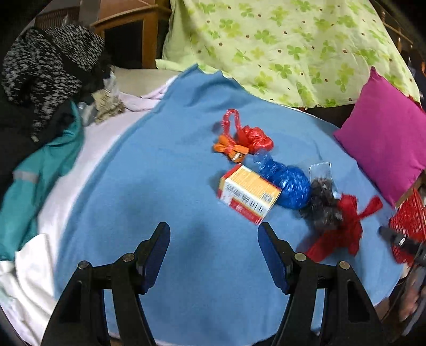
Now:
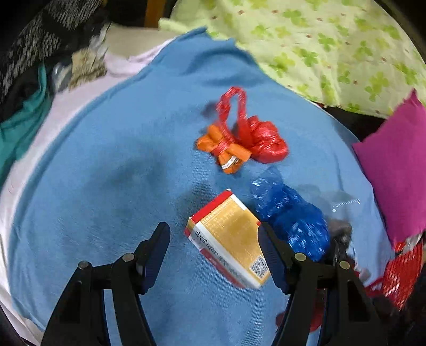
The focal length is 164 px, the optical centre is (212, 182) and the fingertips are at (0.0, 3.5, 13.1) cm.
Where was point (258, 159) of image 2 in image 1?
[254, 153]
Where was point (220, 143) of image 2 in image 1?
[228, 145]
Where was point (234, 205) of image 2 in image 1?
[245, 170]
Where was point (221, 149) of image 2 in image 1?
[230, 149]
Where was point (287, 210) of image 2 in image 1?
[278, 171]
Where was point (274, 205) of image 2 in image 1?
[269, 170]
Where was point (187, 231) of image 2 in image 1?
[220, 191]
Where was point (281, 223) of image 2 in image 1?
[276, 179]
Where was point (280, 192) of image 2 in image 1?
[271, 162]
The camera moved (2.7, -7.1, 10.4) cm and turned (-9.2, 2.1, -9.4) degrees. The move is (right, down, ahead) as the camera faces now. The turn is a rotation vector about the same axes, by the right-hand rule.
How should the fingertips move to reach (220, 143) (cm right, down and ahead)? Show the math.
Match in image 1: (228, 145)
Lens distortion: small
Corrected for the turn = (228, 145) rotated by (9.2, -2.1, 9.4) degrees = (231, 119)
Shift in y = 119 - 143 = -24 px
Pixels from centre = 119 - 182 = -63 px
Depth = (focal length × move down - pixels from centre × move ahead) / shift = (164 × (-7.1) - (-63) × 10.4) / (-24) = (-1164.4 - (-655.2)) / (-24) = -509.2 / (-24) = 21.2 cm
Right of the camera ≈ 0.9 cm
Down from the camera ≈ -5.2 cm
From the fingertips = (right, down, depth) - fingertips = (0.9, -5.2, 21.2) - (0.0, 3.5, 13.1) = (0.9, -8.7, 8.1) cm
Between the fingers? no
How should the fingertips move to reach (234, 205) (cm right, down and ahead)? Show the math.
Match in image 1: (245, 170)
Lens distortion: small
Corrected for the turn = (245, 170) rotated by (9.2, -2.1, 9.4) degrees = (243, 148)
Shift in y = 148 - 205 = -57 px
Pixels from centre = 148 - 182 = -34 px
Depth = (focal length × move down - pixels from centre × move ahead) / shift = (164 × (-7.1) - (-34) × 10.4) / (-57) = (-1164.4 - (-353.6)) / (-57) = -810.8 / (-57) = 14.2 cm
Right of the camera = (x - centre x) × depth / focal length = (234 - 212) × 14.2 / 164 = 1.9 cm
Down from the camera = (y - centre y) × depth / focal length = (205 - 182) × 14.2 / 164 = 2.0 cm
From the fingertips = (right, down, depth) - fingertips = (1.9, 2.0, 14.2) - (0.0, 3.5, 13.1) = (1.9, -1.5, 1.1) cm
Between the fingers? maybe
